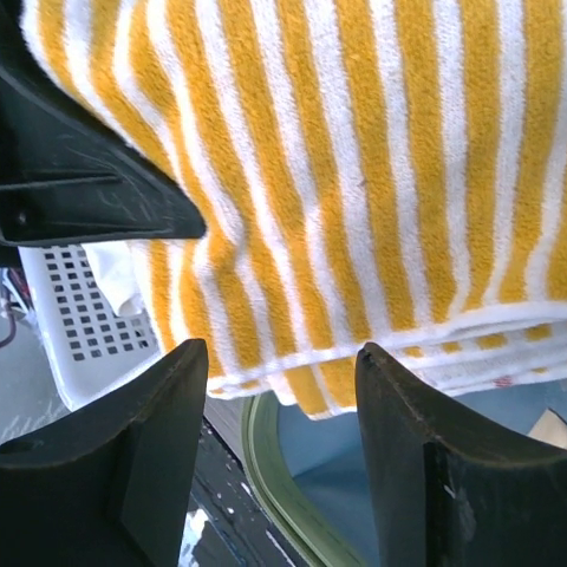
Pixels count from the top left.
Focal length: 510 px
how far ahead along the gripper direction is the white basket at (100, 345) 154 millimetres along the approach axis.
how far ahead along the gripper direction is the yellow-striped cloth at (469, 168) 45 millimetres along the approach axis.
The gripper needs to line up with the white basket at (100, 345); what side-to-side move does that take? 151 millimetres to the left, approximately.
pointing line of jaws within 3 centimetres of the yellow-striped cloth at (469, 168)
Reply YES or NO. NO
